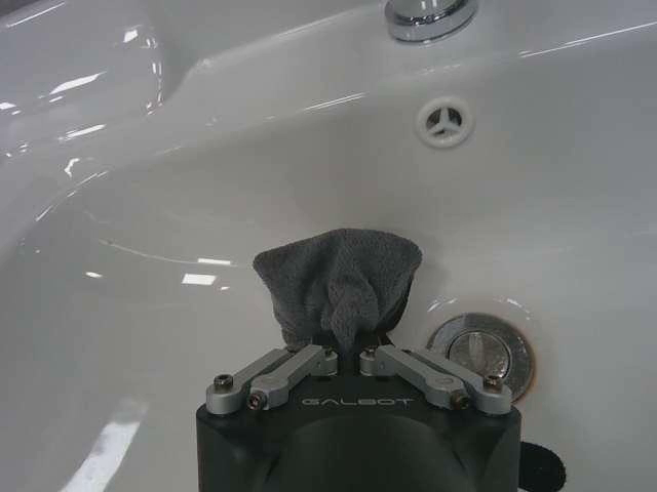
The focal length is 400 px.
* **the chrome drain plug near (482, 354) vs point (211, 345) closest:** The chrome drain plug near (482, 354)
